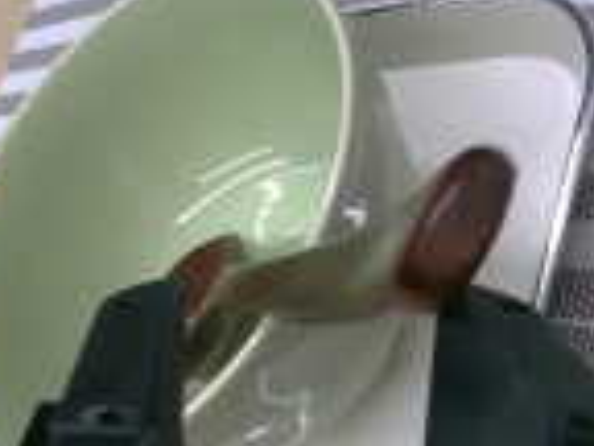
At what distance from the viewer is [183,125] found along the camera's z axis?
243 millimetres

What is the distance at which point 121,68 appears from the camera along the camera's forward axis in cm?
23.4

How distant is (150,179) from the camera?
24.8cm

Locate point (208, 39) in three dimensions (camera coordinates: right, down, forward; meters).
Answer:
(-0.022, -0.045, 0.224)

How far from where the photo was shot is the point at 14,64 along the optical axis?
16.30 inches

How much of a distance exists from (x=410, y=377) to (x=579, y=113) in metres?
0.069

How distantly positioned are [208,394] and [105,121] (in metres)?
0.114

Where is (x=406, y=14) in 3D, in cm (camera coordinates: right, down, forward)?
(2.8, -5.4, 24.3)

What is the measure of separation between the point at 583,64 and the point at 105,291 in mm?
132

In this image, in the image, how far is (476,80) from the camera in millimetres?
235

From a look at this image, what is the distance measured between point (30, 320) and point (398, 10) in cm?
12.6

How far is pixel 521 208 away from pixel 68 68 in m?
0.119

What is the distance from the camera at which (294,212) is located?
0.775 feet

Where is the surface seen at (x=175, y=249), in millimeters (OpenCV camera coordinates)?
(-35, 8, 251)

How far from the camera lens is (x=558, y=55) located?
0.220m

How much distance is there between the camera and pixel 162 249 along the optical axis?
0.251 meters

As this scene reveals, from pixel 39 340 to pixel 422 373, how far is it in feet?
0.316

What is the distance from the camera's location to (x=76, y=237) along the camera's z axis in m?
0.241
